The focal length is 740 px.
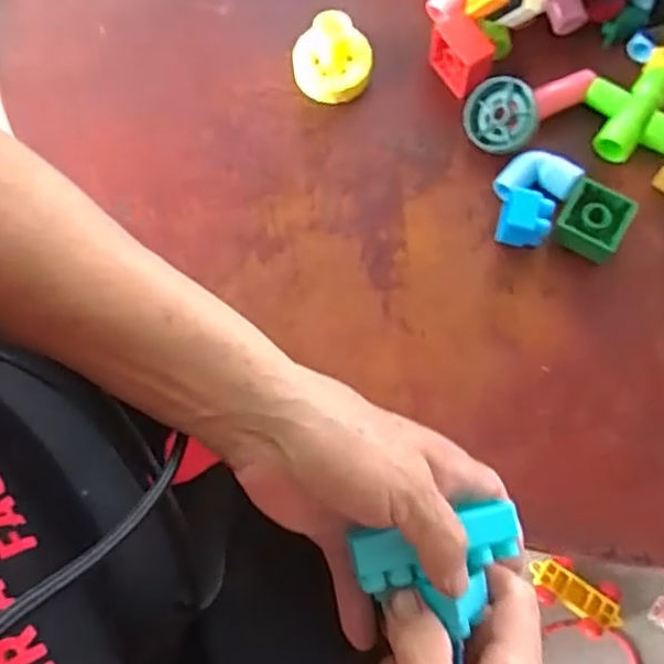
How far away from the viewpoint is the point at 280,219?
0.419m

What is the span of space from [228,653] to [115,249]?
0.216 metres

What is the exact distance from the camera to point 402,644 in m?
0.283

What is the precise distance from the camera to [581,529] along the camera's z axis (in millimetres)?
370

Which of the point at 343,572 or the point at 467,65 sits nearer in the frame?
the point at 343,572

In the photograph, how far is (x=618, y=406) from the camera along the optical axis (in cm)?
38.9

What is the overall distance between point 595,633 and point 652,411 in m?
0.585

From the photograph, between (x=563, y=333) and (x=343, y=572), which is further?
(x=563, y=333)

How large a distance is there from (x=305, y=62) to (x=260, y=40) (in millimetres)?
42

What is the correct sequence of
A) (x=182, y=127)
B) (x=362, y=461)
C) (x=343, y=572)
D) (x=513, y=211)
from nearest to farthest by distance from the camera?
1. (x=362, y=461)
2. (x=343, y=572)
3. (x=513, y=211)
4. (x=182, y=127)

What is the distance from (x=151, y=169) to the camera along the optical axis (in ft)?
1.427

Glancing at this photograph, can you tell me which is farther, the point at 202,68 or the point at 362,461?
the point at 202,68

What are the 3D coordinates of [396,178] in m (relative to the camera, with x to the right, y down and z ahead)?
(0.037, -0.087, 0.426)

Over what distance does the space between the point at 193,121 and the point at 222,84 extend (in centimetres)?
3.1

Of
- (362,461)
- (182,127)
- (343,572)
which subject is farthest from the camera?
(182,127)

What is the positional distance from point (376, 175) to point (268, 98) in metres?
0.084

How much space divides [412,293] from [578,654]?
67.7 centimetres

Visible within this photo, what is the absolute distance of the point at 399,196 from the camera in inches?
16.65

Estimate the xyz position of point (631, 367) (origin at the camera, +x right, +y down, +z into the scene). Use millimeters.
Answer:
(161, 19, 395)

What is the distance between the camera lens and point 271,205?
0.422 m

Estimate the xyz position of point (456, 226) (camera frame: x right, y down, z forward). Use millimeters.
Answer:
(70, -59, 416)

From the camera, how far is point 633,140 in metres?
0.423

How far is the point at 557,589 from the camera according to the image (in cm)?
87.3
